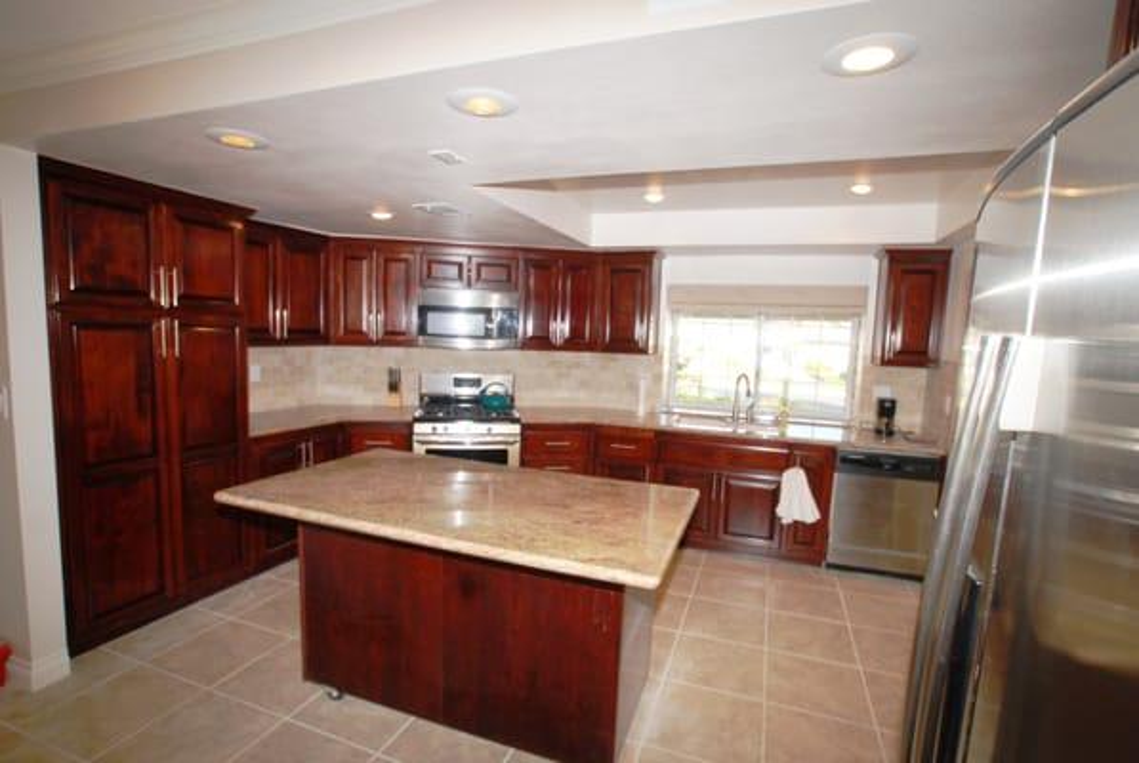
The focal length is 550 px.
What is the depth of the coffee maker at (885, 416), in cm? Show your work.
Edge pixels: (887, 396), (884, 437)
Actual span ≈ 30.2 cm
Span in pixels = √((887 − 884)² + (437 − 396)²) = 41 px
Distance = focal length × actual span / span in pixels = 550 × 30.2 / 41 = 405.1 cm
